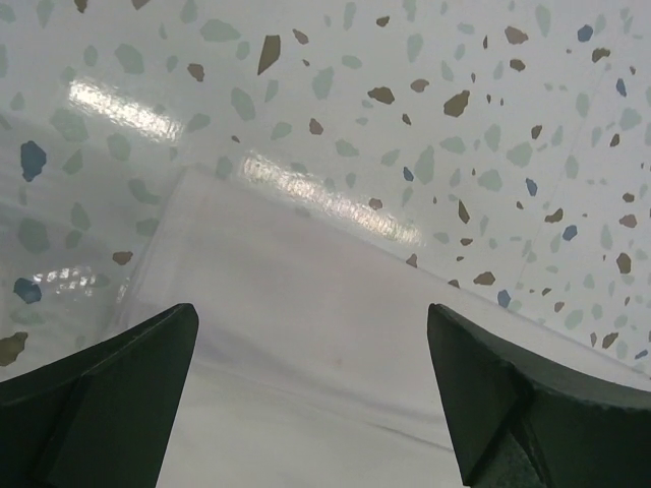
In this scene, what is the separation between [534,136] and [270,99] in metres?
0.20

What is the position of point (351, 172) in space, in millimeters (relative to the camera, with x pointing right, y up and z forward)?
(13, 51, 269)

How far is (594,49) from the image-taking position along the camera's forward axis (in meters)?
0.31

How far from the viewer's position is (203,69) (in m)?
0.23

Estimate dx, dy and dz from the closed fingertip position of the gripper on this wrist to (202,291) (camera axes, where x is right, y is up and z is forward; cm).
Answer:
(-7.4, -0.4, 10.3)

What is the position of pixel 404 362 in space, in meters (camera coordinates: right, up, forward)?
(0.054, -0.087, 0.299)

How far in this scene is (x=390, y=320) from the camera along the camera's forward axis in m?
0.29

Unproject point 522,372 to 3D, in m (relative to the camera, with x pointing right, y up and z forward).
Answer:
(0.040, -0.026, 0.083)

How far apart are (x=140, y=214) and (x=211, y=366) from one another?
10.7 cm

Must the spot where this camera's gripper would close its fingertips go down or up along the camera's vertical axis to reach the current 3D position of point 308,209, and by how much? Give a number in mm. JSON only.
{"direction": "up", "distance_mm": 49}

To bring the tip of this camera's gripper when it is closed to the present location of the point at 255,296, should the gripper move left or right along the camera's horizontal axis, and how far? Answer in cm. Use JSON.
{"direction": "left", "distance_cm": 4.2}

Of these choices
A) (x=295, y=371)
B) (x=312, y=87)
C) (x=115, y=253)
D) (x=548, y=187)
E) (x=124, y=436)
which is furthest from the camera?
(x=548, y=187)

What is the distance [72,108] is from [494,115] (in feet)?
0.91

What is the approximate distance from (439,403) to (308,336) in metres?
0.12

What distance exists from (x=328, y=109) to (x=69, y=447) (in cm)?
22.9

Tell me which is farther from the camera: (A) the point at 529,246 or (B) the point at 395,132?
(A) the point at 529,246

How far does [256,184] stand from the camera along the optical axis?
0.25 metres

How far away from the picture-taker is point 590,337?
35.0 centimetres

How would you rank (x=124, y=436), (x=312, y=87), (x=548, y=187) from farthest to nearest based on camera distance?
1. (x=548, y=187)
2. (x=312, y=87)
3. (x=124, y=436)

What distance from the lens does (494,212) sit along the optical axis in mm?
305

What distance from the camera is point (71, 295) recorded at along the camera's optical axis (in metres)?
0.23

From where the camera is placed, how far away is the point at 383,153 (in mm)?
274

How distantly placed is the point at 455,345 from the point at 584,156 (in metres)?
0.29

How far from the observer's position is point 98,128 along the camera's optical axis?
0.734ft

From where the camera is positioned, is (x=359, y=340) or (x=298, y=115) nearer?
(x=298, y=115)

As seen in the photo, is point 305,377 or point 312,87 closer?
point 312,87

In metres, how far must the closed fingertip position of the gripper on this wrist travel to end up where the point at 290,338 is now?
0.13
